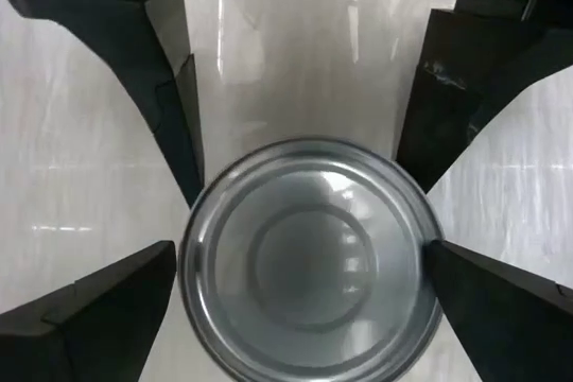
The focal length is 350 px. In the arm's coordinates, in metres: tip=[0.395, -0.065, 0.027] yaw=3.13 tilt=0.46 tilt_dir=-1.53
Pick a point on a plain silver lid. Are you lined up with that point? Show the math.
Plain silver lid: at (313, 307)
Where the gripper would land: (304, 254)
Error right in the image ≈ 0.002 m
Error up in the image ≈ -0.015 m
Image right, in the arm's axes = (cos(yaw), sin(yaw)) = (cos(3.13), sin(3.13)) = (-1.000, 0.012)
Image up, in the arm's axes = (-sin(yaw), cos(yaw)) = (-0.012, -1.000)
Move = error right × image right + error up × image up = 0.002 × (-1.000, 0.012) + (-0.015) × (-0.012, -1.000) = (-0.002, 0.015) m
Target = tip + move = (0.395, -0.065) + (-0.002, 0.015) = (0.393, -0.050) m
Length of the move = √((-0.002)² + 0.015²) = 0.015 m
Lined up (within 0.02 m)? 0.015 < 0.02, so yes
